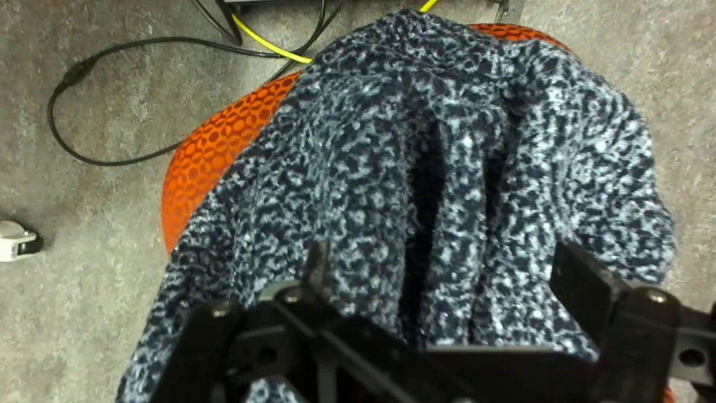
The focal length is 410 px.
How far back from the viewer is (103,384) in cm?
105.4

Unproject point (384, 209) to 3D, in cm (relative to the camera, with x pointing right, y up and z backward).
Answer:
(1.6, -0.5, -26.3)

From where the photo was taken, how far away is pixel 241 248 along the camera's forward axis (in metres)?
0.32

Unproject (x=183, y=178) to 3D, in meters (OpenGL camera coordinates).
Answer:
(-0.188, 0.026, -0.438)

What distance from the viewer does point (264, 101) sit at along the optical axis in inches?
17.31

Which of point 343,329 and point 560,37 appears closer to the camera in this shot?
point 343,329

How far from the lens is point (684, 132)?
88.1cm

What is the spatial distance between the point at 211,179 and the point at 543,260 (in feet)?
1.06

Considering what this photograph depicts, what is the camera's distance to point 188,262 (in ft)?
1.07

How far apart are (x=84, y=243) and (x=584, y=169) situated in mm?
1098

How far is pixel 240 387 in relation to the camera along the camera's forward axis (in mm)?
111

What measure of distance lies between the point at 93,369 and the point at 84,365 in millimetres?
25

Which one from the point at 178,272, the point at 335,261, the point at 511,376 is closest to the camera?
the point at 511,376

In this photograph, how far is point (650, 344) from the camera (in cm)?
8.8

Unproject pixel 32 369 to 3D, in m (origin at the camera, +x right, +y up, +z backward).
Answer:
(-0.844, -0.431, -1.060)

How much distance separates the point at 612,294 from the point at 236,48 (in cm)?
91.9

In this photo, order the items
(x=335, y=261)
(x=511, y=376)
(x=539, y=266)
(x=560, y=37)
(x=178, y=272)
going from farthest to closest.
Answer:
1. (x=560, y=37)
2. (x=178, y=272)
3. (x=539, y=266)
4. (x=335, y=261)
5. (x=511, y=376)

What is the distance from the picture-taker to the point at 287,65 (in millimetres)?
892

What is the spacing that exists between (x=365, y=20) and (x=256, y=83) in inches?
10.75

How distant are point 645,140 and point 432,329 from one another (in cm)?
21.6

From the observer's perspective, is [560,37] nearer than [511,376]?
No

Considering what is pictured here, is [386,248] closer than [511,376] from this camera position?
No

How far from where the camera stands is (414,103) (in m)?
0.28
